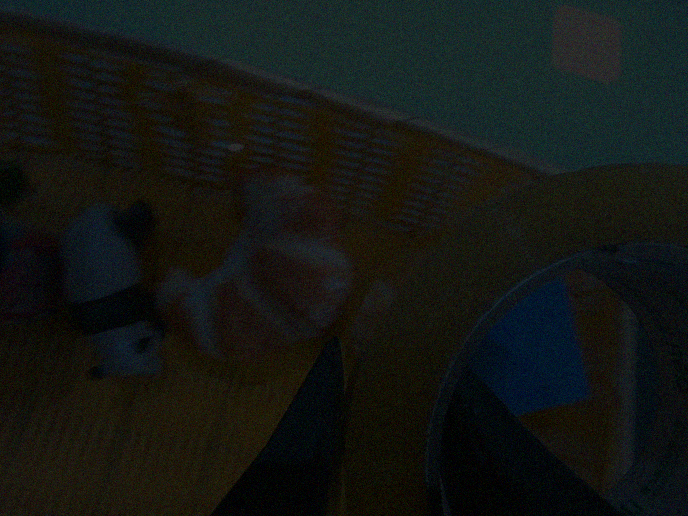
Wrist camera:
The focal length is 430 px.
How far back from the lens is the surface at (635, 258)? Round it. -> In camera coordinates, the surface at (635, 258) has a depth of 8 centimeters.
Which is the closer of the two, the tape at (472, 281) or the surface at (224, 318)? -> In this photo, of the tape at (472, 281) and the surface at (224, 318), the one closer to the camera is the tape at (472, 281).
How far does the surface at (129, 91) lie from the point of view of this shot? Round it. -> Measured from the camera, the surface at (129, 91) is 20 centimeters away.
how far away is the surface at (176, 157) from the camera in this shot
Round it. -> Along the camera's viewing axis, the surface at (176, 157) is 23 centimeters out.
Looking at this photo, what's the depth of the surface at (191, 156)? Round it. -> The scene depth at the surface at (191, 156) is 22 centimeters.
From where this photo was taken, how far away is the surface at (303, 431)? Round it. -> The surface at (303, 431) appears at a camera distance of 7 centimeters.
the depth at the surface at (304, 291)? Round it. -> From where the picture was taken, the surface at (304, 291) is about 19 centimeters away.
